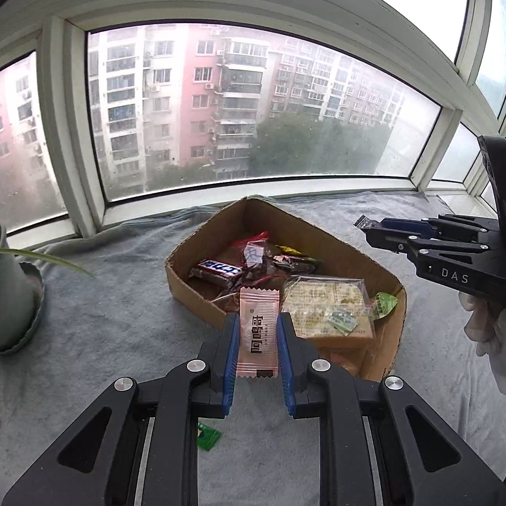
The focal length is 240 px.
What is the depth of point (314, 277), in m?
0.277
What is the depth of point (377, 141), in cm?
48.2
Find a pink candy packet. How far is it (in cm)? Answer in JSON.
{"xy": [258, 330], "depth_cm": 12.0}
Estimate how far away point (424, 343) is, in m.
0.283
